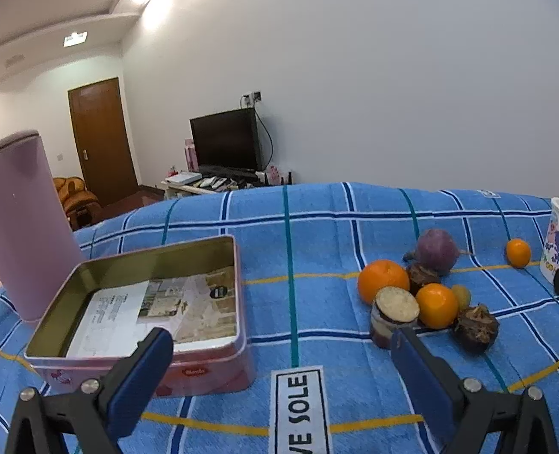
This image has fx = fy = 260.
<question>I want the depth gap: how far behind point (275, 418) is point (247, 163)? A rough figure will do.</question>
<answer>1652 millimetres</answer>
<question>How far does point (229, 42) lie from the point of view of this shot? A rough figure will do.</question>
<answer>1621 millimetres</answer>
<question>Less than 300 millimetres between the lens and point (332, 388)?</question>
<answer>Yes</answer>
<question>So how far away from us is point (262, 105) in this picture? A rough figure will do.</question>
<answer>1671 millimetres</answer>
<question>Find the depth of point (131, 304). A rough figure will do.</question>
<answer>244 millimetres</answer>
